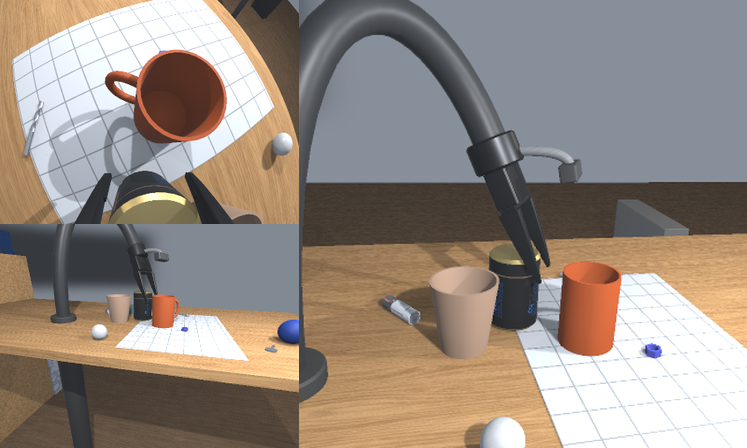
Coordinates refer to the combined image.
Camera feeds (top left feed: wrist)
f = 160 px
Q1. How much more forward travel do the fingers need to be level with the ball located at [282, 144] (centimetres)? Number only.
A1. 5.8

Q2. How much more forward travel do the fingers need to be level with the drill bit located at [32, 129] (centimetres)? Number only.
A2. 7.8

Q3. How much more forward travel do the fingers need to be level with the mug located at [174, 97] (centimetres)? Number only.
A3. 11.2

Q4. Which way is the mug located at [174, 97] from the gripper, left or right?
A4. right

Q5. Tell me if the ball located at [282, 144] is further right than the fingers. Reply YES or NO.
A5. YES.

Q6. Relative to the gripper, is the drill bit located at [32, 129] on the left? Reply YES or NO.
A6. YES.

